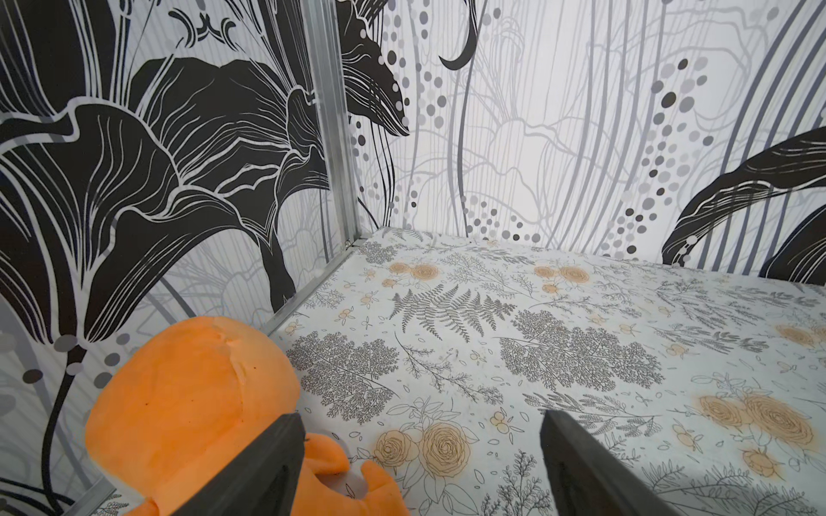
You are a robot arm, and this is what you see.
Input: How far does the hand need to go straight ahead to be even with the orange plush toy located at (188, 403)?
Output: Something like 56 mm.
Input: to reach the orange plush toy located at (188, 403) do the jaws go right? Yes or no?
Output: No.
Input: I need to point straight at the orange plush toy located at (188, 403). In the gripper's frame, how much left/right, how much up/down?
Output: It's 137 mm left and 61 mm down in the gripper's frame.
